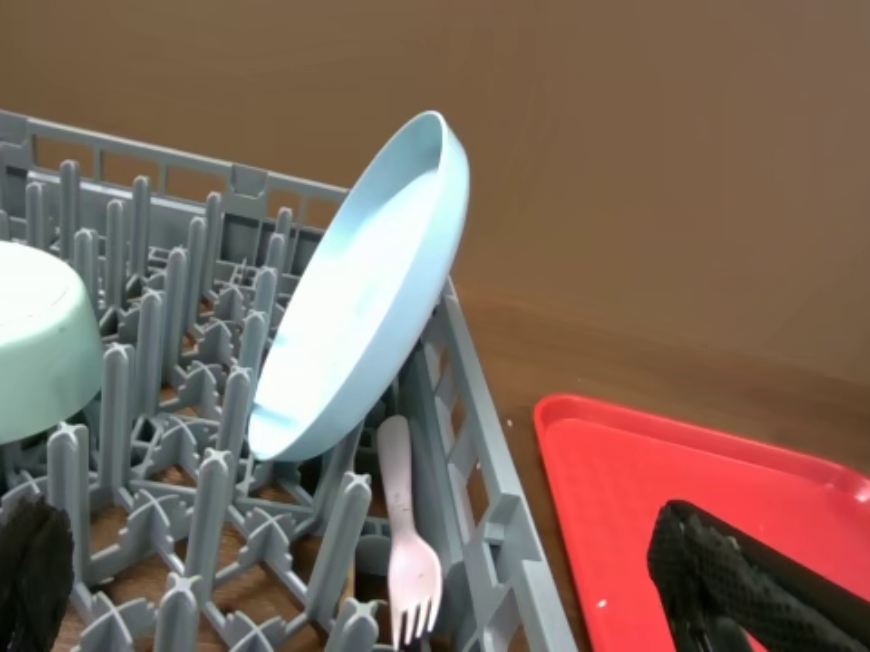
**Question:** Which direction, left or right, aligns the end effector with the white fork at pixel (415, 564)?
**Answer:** right

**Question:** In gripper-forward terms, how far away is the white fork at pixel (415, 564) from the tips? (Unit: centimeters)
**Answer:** roughly 11.1 centimeters

